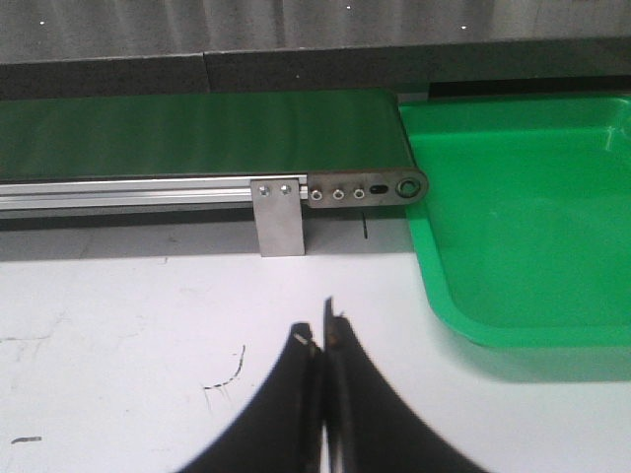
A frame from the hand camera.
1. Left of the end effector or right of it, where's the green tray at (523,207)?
The green tray at (523,207)? right.
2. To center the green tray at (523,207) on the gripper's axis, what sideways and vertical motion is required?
You'd move 169 millimetres right and 57 millimetres down.
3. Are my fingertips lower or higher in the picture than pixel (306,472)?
In the picture, the fingertips appear higher than pixel (306,472).
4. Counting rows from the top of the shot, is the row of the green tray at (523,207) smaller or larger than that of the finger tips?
The row number is smaller for the green tray at (523,207).
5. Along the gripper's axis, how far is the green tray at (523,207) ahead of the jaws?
286 millimetres along the approach axis.
